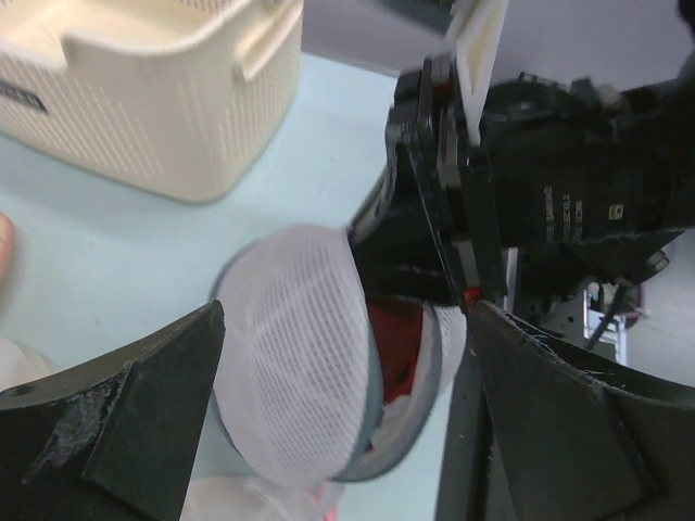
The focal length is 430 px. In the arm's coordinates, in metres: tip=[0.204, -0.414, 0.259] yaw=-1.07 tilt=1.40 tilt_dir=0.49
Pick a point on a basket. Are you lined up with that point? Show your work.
Basket: pixel (163, 97)
Going straight down, the gripper lands at: (335, 357)
Offset right in the picture ~ -0.125 m
Offset up in the picture ~ 0.195 m
Picture right, in the arm's axes = (cos(yaw), sin(yaw)) = (cos(-1.07), sin(-1.07)) = (0.480, -0.877)
Picture up, in the arm's axes = (-sin(yaw), cos(yaw)) = (0.877, 0.480)
Move = offset right * picture right + offset up * picture up = -0.125 * (0.480, -0.877) + 0.195 * (0.877, 0.480) = (0.111, 0.203) m
Goal = tip + move = (0.204, -0.414) + (0.111, 0.203) = (0.315, -0.211) m
Length of the move = sqrt(0.111**2 + 0.203**2) = 0.231 m
Lined up (within 0.02 m)? 0.231 >= 0.02, so no
